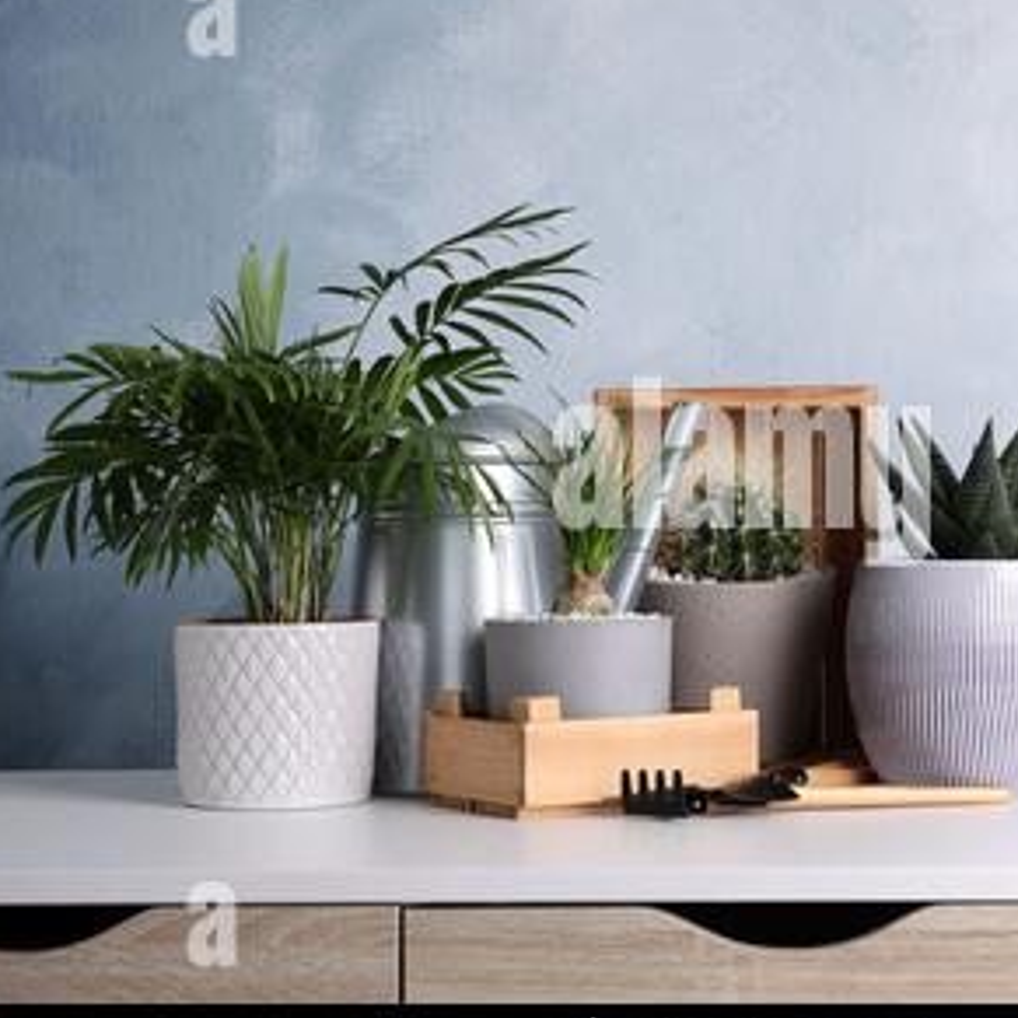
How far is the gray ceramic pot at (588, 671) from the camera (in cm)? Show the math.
Edge pixels: (483, 669), (672, 664)
Actual size ~ 12.6 cm
Apparent size = sqrt((672 - 483)**2 + (669 - 664)**2) = 189 px
Focal length ~ 1970 px
Distance from the camera = focal length * actual size / apparent size = 1970 * 12.6 / 189 = 131.3 cm
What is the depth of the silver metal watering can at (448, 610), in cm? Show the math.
Edge pixels: (524, 408), (380, 792)
Actual size ~ 29.0 cm
Apparent size = sqrt((524 - 380)**2 + (792 - 408)**2) = 410 px
Distance from the camera = focal length * actual size / apparent size = 1970 * 29.0 / 410 = 139.3 cm
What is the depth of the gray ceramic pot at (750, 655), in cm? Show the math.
Edge pixels: (642, 606), (833, 606)
Actual size ~ 13.9 cm
Apparent size = 833 - 642 = 191 px
Distance from the camera = focal length * actual size / apparent size = 1970 * 13.9 / 191 = 143.4 cm
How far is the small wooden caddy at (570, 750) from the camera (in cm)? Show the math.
Edge pixels: (422, 757), (758, 748)
Actual size ~ 22.3 cm
Apparent size = sqrt((758 - 422)**2 + (757 - 748)**2) = 336 px
Distance from the camera = focal length * actual size / apparent size = 1970 * 22.3 / 336 = 130.7 cm
